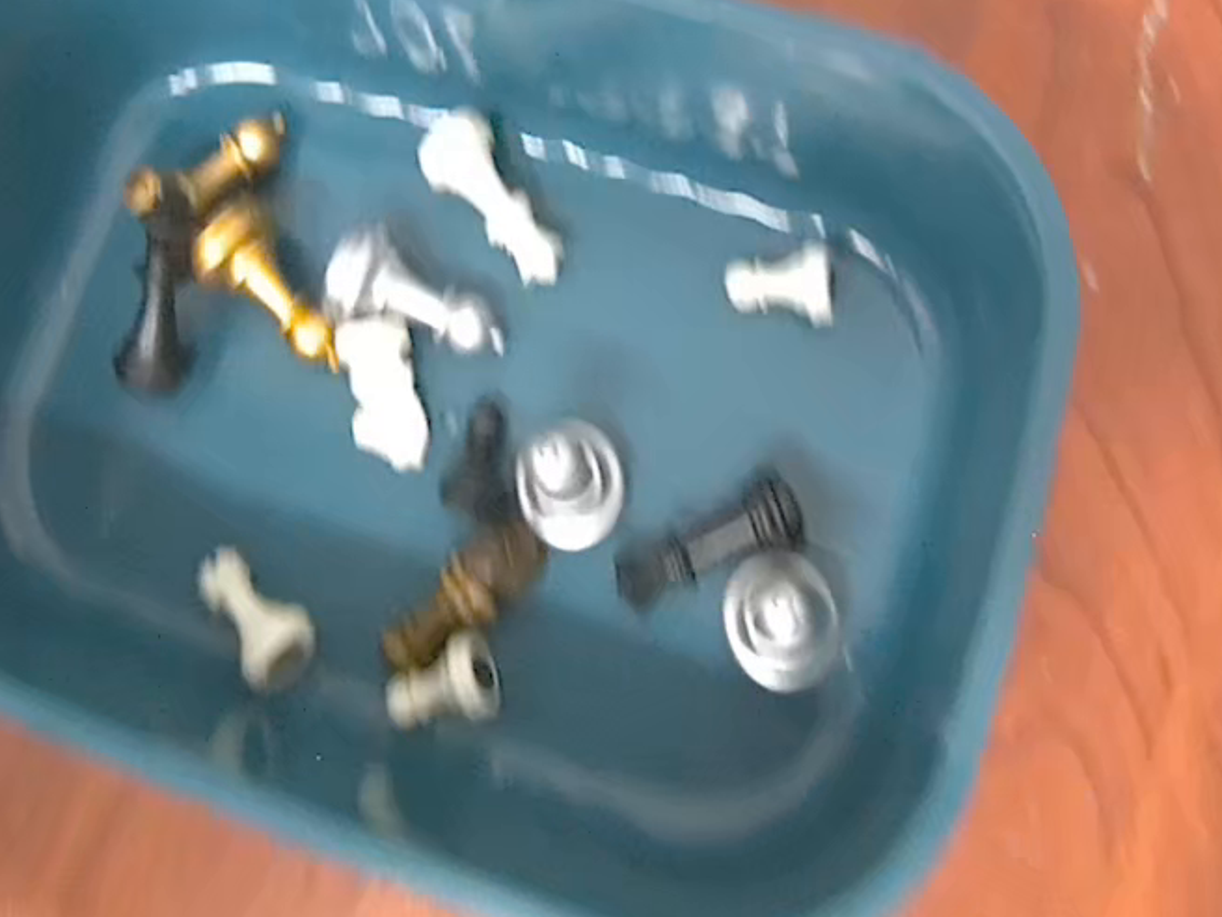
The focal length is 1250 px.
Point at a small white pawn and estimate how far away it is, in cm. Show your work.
Position in the image: (269, 625)
Edges: (225, 549), (294, 679)
Size in pixels = √((294 - 225)² + (679 - 549)²) = 147 px
True size ≈ 3.3 cm
Distance from the camera = focal length × true size / size in pixels = 1250 × 3.3 / 147 = 28.1 cm
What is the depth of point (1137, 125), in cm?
29.8
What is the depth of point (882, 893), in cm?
20.7
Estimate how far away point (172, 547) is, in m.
0.30
